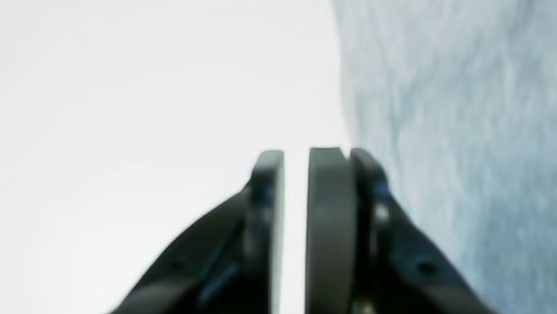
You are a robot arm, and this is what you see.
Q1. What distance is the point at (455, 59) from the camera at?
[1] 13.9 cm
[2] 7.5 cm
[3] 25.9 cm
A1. [3] 25.9 cm

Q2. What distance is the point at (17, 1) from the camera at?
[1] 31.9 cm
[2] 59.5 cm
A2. [1] 31.9 cm

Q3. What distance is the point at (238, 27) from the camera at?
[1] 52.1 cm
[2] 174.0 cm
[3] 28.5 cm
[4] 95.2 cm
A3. [3] 28.5 cm

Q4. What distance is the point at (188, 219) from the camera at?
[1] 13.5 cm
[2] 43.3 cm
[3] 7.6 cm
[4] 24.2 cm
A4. [4] 24.2 cm

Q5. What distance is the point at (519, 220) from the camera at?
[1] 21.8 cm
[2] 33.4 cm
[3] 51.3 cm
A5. [1] 21.8 cm

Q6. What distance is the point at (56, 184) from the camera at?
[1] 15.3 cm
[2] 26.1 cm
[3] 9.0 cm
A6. [2] 26.1 cm

